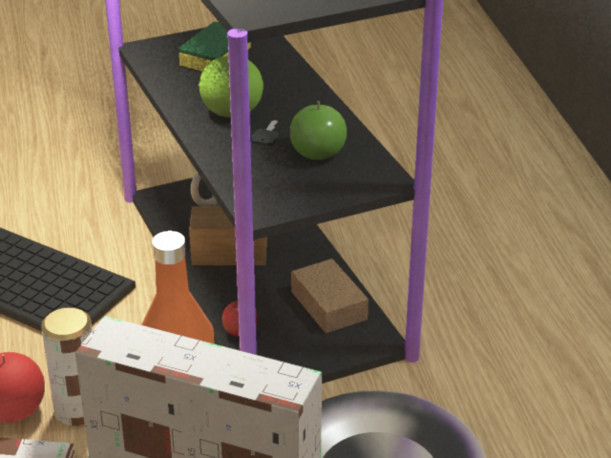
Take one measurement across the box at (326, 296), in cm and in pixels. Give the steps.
Actual size ≈ 6.5 cm
Endpoints: (308, 312), (349, 278)
Size in pixels = √((349 − 308)² + (312 − 278)²) = 53 px
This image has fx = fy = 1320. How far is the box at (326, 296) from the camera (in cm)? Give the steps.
Distance = focal length × actual size / size in pixels = 1320 × 6.5 / 53 = 161.9 cm
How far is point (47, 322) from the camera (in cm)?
141.3
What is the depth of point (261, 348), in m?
1.563
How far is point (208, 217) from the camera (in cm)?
168.4
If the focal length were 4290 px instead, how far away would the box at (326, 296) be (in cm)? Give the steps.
Distance = focal length × actual size / size in pixels = 4290 × 6.5 / 53 = 526.1 cm
